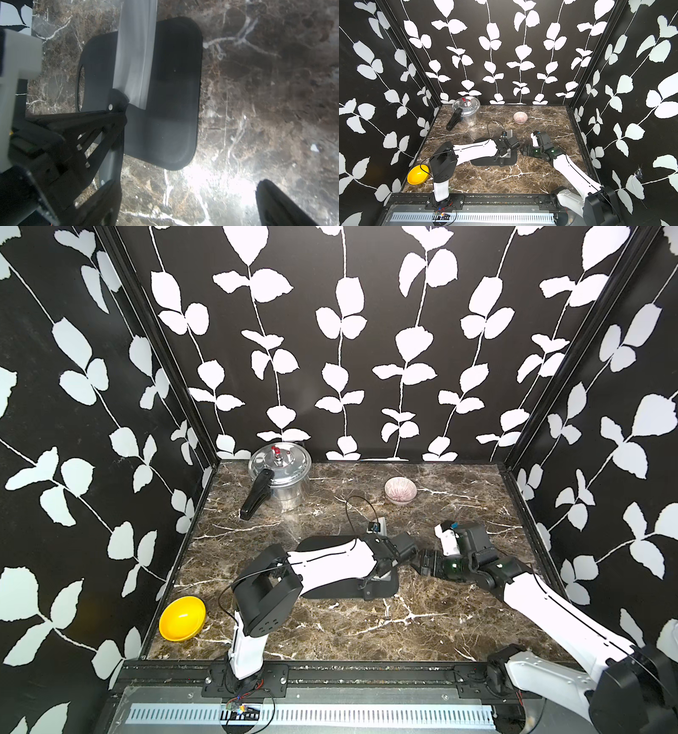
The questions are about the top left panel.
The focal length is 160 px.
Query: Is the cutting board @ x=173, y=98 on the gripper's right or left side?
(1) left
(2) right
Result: 1
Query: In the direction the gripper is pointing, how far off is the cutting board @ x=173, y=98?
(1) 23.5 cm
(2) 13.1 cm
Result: 2
